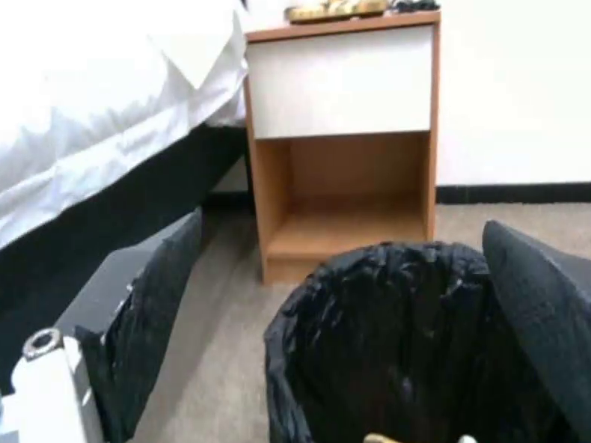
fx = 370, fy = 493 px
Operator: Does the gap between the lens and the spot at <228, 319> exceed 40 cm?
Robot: yes
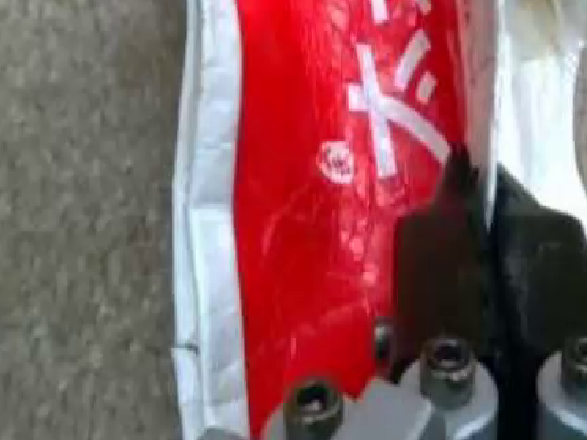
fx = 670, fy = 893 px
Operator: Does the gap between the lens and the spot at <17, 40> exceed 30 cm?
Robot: no
